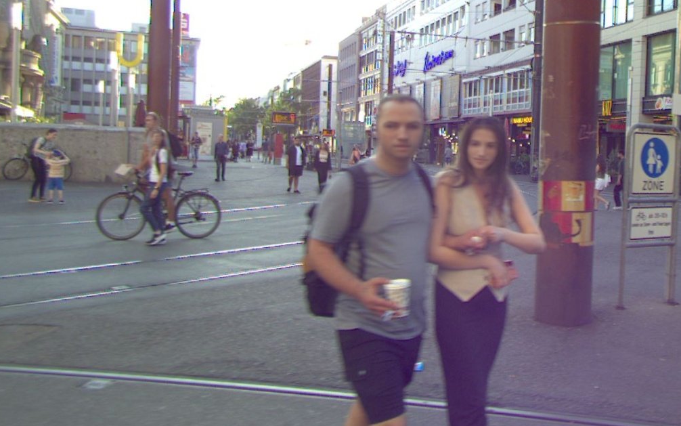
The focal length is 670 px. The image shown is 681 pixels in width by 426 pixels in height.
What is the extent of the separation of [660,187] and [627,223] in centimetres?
73

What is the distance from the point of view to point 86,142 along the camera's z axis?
22514mm

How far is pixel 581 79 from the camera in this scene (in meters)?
5.32

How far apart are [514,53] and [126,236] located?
1707 inches

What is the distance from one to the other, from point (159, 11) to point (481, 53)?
43.6 metres

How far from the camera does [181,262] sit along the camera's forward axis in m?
8.61

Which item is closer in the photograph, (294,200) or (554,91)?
(554,91)

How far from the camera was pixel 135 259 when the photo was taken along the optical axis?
28.6 feet

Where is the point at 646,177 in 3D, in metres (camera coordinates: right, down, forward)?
(2.97, -0.32, 6.07)

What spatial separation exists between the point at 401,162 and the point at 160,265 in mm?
6370

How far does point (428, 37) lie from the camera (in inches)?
2743

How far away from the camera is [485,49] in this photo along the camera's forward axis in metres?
55.4

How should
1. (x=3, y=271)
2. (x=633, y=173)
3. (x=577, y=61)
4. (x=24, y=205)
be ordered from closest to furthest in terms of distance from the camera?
(x=577, y=61)
(x=633, y=173)
(x=3, y=271)
(x=24, y=205)

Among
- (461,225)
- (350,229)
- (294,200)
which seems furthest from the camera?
(294,200)

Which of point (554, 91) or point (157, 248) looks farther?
point (157, 248)

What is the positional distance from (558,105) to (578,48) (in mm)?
494

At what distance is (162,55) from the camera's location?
55.6 ft

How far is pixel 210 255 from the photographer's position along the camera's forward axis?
8959mm

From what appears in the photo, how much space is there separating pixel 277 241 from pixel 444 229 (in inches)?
300

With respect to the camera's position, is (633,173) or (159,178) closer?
(633,173)

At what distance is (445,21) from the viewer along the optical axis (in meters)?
64.5

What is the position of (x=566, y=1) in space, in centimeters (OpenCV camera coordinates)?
(190, -171, 529)

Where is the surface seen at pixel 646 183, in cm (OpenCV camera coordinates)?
(297, -25, 609)
